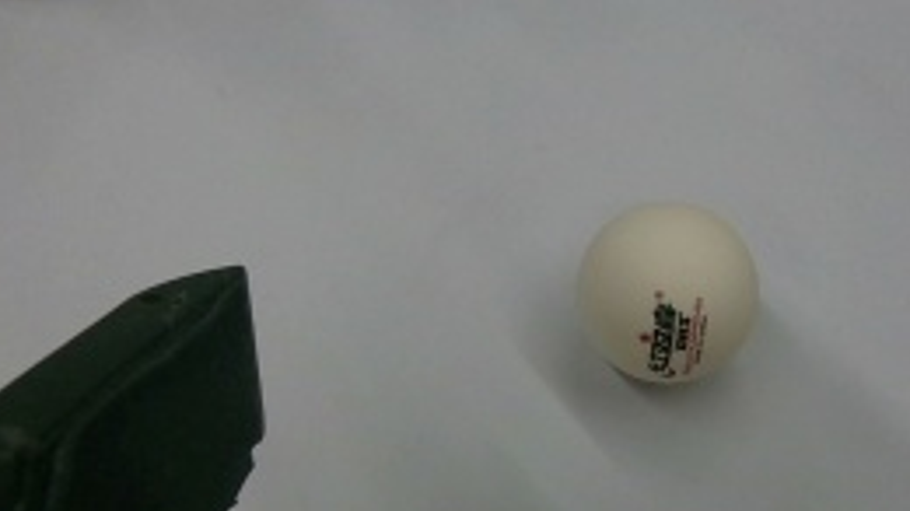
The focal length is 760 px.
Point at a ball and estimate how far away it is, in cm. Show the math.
Pixel: (670, 295)
Opposite edges: (668, 204), (668, 383)
Apparent span = 383 - 204 = 179 px
Physical span ≈ 3.7 cm
Distance from the camera = focal length · physical span / apparent span = 760 · 3.7 / 179 = 15.7 cm
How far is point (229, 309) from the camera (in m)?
0.08
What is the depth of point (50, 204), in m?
0.19
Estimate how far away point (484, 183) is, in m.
0.20
